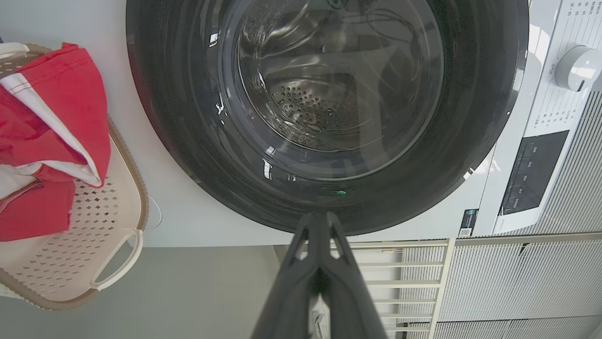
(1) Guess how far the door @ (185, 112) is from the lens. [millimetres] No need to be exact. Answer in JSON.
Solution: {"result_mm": 420}
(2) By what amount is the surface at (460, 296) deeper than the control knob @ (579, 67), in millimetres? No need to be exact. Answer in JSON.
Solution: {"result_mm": 1486}
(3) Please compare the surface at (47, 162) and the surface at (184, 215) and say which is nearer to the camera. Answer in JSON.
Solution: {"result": "surface at (47, 162)"}
